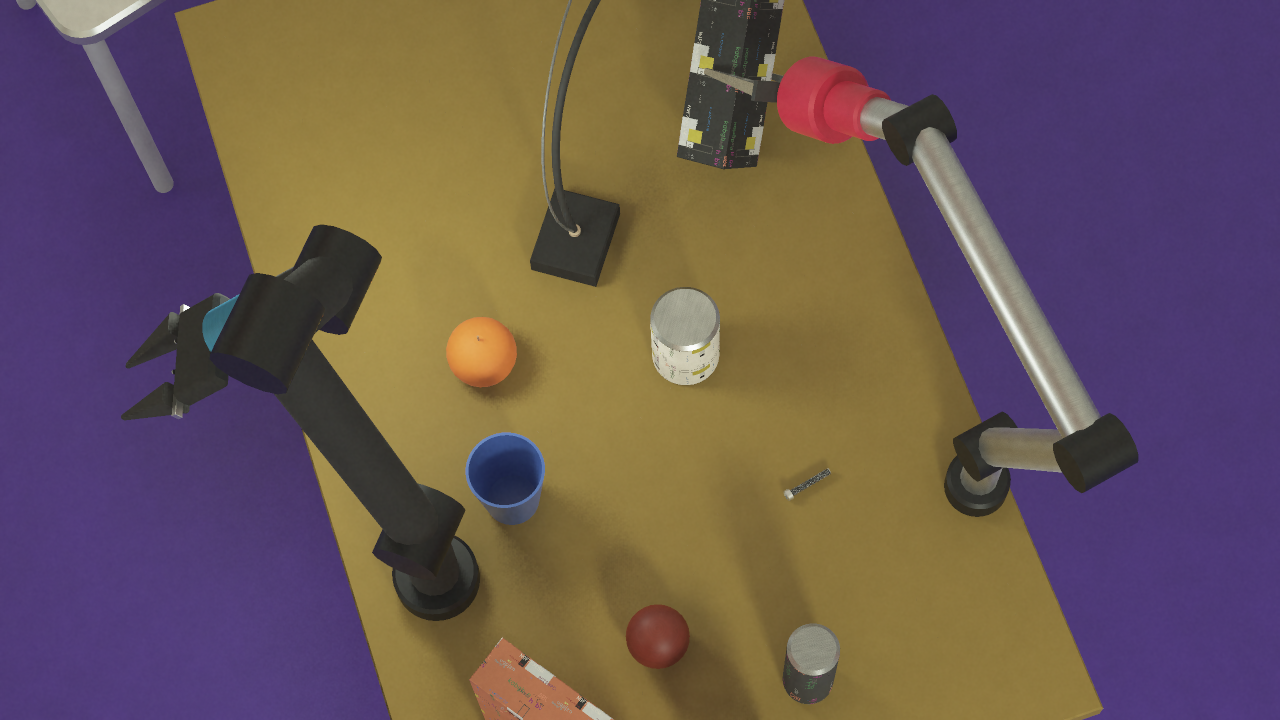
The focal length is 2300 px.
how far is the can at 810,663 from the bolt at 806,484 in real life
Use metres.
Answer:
approx. 0.26 metres
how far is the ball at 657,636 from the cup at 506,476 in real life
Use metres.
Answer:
approx. 0.26 metres
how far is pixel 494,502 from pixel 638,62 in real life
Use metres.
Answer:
approx. 0.56 metres
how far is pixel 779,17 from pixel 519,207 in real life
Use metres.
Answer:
approx. 0.36 metres
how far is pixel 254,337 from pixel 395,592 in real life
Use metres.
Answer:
approx. 0.67 metres
